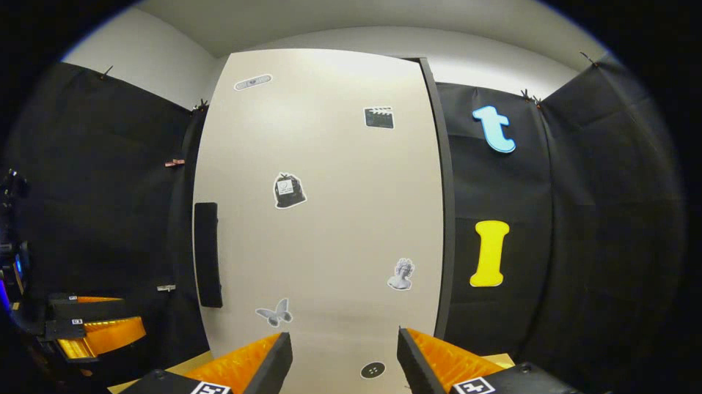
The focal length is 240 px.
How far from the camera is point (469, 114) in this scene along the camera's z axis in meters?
0.892

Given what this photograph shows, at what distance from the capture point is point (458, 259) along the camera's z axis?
2.571 feet

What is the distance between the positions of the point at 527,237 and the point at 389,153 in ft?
2.736

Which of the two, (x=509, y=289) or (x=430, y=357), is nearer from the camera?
(x=430, y=357)

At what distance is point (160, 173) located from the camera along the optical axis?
2.906 ft

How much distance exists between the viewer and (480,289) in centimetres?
74.5

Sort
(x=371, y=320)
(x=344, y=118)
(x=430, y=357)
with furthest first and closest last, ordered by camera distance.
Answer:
(x=344, y=118) > (x=371, y=320) > (x=430, y=357)

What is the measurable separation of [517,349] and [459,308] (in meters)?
0.449

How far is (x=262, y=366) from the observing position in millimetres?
83

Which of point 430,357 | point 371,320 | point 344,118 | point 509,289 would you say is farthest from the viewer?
point 509,289

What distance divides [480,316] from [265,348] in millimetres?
942

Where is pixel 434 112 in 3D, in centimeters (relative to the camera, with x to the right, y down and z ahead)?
(12.2, -14.4, 31.2)

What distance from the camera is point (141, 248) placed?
720 millimetres

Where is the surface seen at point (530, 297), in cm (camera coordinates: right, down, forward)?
(77.2, 43.8, 69.2)

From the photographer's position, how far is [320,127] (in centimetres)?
30.8

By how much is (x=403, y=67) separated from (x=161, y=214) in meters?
1.169

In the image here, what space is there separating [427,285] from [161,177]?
4.038 feet

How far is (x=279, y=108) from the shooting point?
311 mm

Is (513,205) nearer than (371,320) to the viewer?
No

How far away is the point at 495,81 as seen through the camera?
0.928 m

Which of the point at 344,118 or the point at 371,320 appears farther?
the point at 344,118

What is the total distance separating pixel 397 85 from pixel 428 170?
16.3 cm

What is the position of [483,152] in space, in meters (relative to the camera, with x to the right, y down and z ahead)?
(0.539, -0.223, 0.849)
